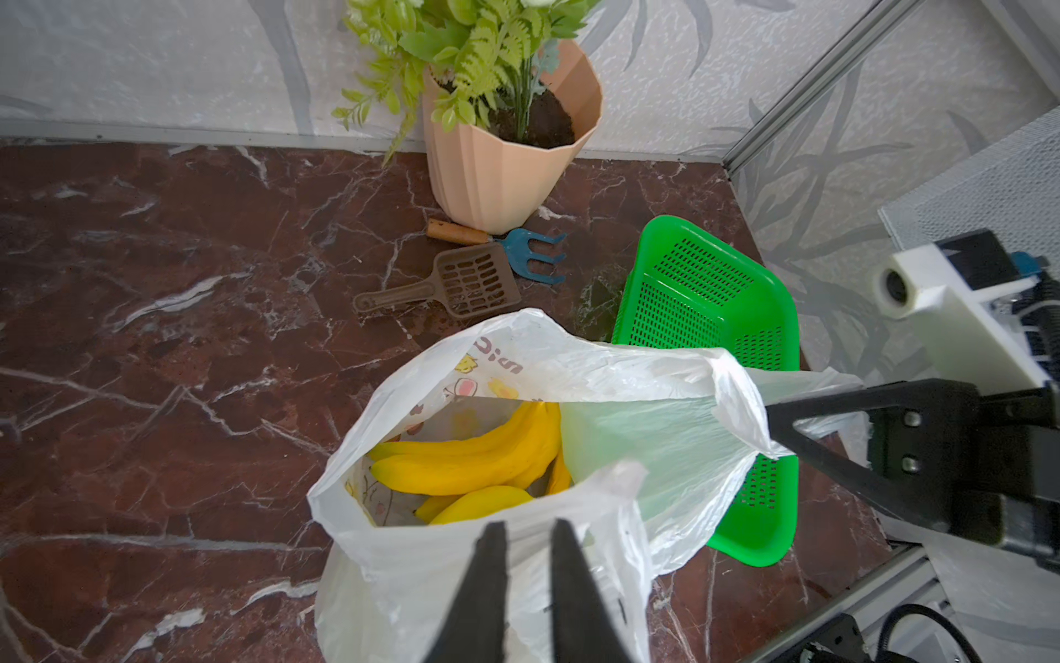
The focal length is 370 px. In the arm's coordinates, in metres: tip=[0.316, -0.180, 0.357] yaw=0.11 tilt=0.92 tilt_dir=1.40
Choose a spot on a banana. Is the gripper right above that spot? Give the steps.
Banana: at (487, 500)
Going straight down, the gripper lands at: (417, 507)
Gap right in the picture ≈ 0.053 m
Gap up in the picture ≈ 0.007 m
Picture right, in the arm's axes = (cos(yaw), sin(yaw)) = (cos(0.11), sin(0.11)) = (0.994, 0.110)
Picture up, in the arm's axes = (-sin(yaw), cos(yaw)) = (-0.110, 0.994)
Move = gap right · picture right + gap up · picture up = 0.053 · (0.994, 0.110) + 0.007 · (-0.110, 0.994) = (0.052, 0.013) m
Target = tip + move = (0.316, -0.180) + (0.052, 0.013) = (0.368, -0.167) m
Length of the move = √(0.052² + 0.013²) = 0.054 m
Lined up (within 0.02 m)? 0.054 ≥ 0.02, so no
